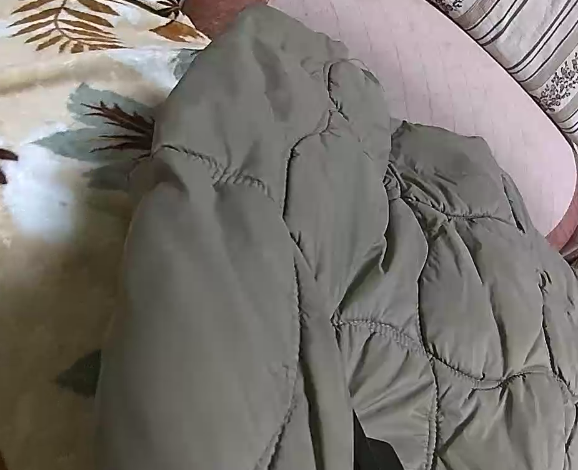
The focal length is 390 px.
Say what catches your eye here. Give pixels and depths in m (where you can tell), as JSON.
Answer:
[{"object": "olive quilted jacket", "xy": [324, 298]}, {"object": "pink sofa seat", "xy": [440, 99], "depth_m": 0.495}]

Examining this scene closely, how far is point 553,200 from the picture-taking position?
595mm

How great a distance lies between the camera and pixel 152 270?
85 mm

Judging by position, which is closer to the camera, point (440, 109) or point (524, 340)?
point (524, 340)

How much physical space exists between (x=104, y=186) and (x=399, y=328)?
0.182m

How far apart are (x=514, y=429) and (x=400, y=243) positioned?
0.101 meters

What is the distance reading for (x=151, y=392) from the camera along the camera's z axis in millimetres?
66

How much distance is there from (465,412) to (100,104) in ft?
0.980

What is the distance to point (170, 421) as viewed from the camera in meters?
0.063

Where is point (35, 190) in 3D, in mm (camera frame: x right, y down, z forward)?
(-140, -31, 182)

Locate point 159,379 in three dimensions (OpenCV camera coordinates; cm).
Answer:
(-2.5, 2.8, 6.8)

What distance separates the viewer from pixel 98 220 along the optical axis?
19.8 cm

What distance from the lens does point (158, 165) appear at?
0.109 metres

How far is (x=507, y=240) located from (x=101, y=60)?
12.63 inches

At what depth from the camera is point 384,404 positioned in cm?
11.6

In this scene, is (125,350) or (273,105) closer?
(125,350)

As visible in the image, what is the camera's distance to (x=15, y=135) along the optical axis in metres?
0.193

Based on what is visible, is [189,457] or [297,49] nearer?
[189,457]
